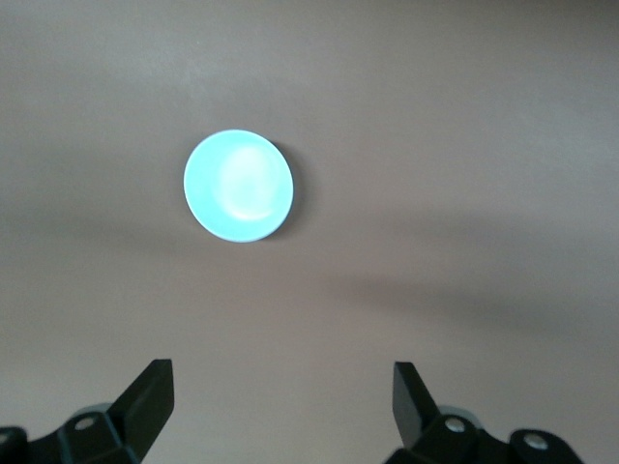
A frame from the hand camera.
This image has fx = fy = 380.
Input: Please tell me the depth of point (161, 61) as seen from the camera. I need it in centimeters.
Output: Roughly 41.8 cm.
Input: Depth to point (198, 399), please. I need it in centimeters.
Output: Somewhere near 52.4 cm.
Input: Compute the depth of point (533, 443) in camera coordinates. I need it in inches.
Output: Roughly 3.7 in.
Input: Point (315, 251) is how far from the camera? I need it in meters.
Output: It's roughly 0.455 m from the lens.
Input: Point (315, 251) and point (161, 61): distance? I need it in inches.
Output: My estimate is 11.0 in.
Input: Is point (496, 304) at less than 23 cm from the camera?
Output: Nope.
